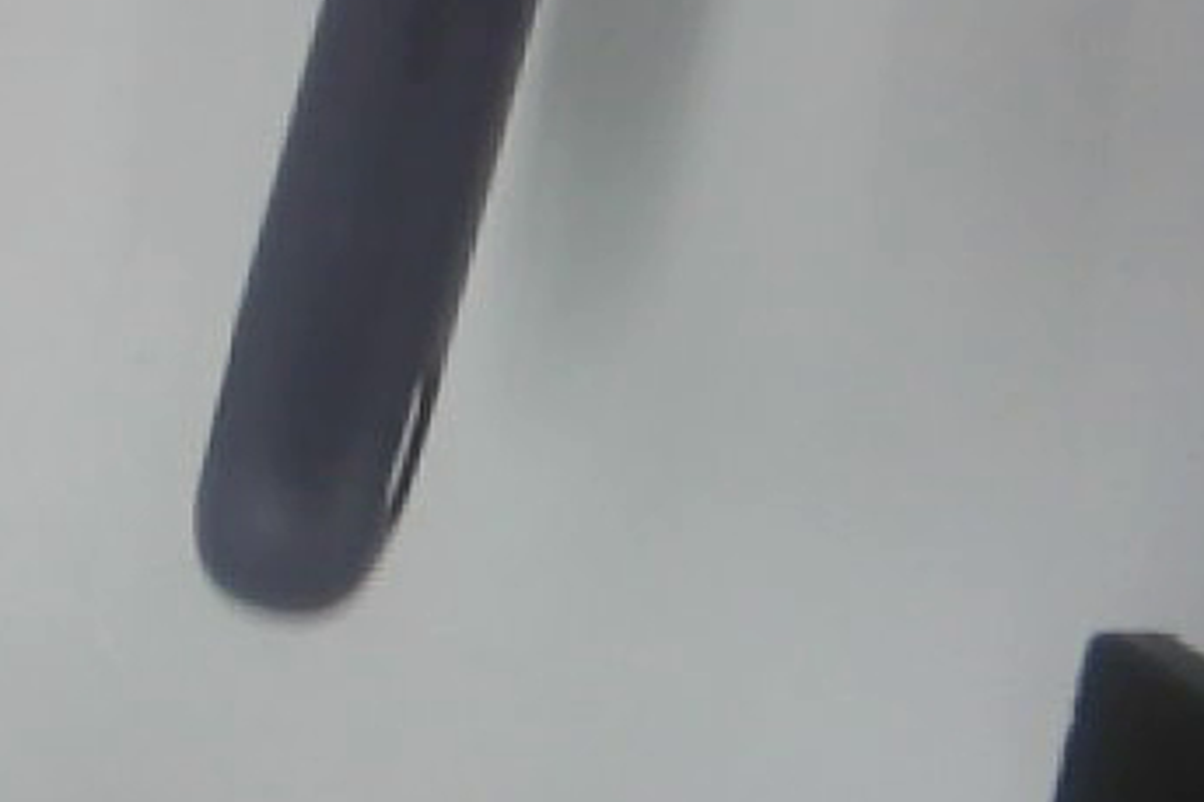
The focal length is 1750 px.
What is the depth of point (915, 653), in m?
0.350
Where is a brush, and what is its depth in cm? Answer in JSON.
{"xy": [439, 50], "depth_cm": 22.6}
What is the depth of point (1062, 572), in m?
0.348
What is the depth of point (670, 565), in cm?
35.2
